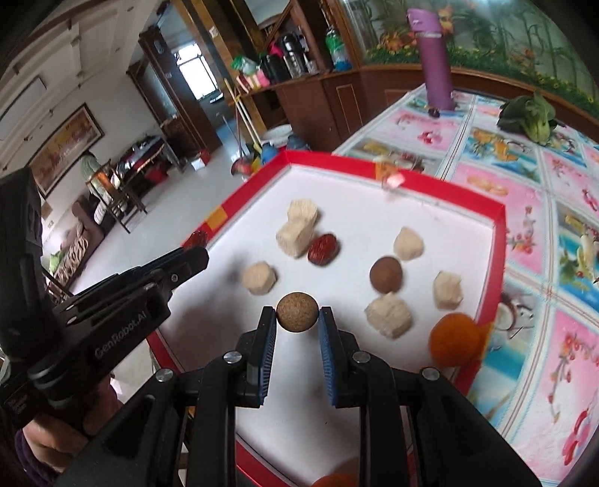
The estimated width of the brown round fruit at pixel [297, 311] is 2.2 centimeters.
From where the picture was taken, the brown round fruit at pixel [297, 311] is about 11.5 centimeters away.
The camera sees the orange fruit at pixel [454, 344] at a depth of 9.6 centimeters.
